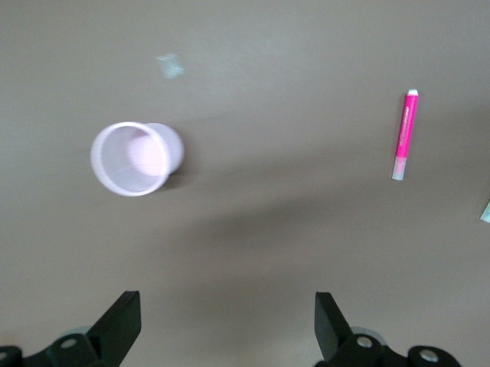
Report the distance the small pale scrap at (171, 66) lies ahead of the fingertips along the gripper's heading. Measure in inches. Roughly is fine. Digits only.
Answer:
10
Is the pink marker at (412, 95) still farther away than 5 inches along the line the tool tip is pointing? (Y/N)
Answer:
Y.
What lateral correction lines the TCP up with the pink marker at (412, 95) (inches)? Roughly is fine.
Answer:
right 10
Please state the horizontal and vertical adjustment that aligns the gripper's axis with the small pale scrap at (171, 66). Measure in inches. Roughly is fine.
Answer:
left 4 / up 8
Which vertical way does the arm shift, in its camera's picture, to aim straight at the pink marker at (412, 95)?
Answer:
up
